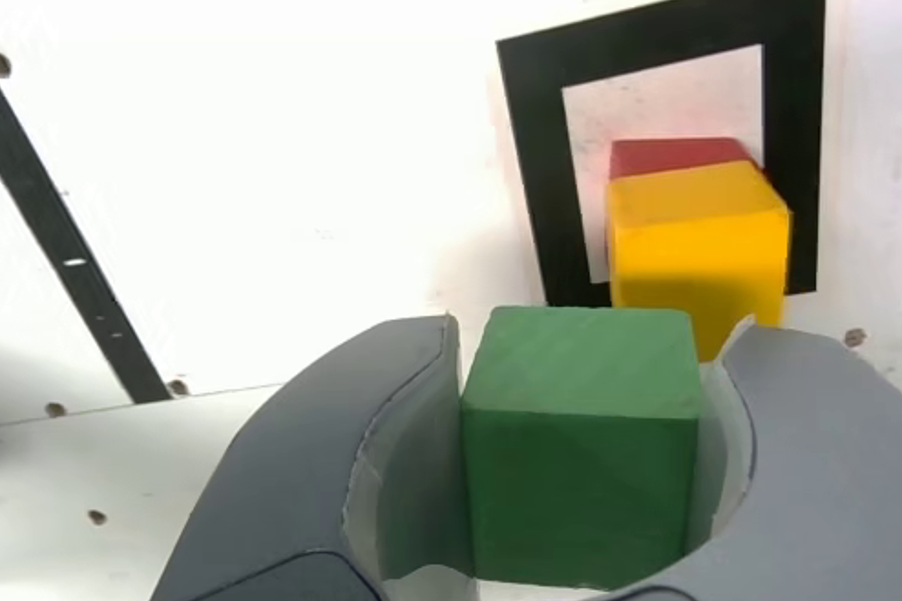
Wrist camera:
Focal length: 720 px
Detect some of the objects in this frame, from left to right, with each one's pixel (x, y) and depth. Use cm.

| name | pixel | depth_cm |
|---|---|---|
| red cube | [649, 156] | 23.0 |
| yellow cube | [707, 242] | 16.9 |

